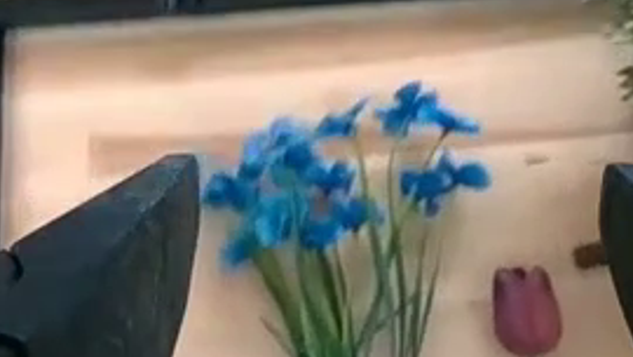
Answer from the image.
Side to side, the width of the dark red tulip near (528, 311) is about 1.4 in.
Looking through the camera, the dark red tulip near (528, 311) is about 15.9 in away.
